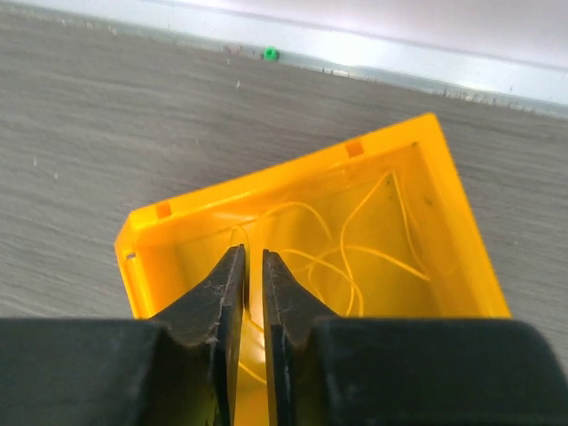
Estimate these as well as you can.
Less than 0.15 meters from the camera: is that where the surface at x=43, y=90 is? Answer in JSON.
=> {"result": false}
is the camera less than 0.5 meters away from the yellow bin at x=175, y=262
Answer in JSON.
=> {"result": true}
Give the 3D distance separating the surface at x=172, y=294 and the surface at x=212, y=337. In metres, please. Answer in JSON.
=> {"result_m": 0.165}
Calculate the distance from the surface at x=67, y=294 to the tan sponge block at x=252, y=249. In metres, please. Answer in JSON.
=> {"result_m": null}
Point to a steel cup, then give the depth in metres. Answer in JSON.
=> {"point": null, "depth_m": null}
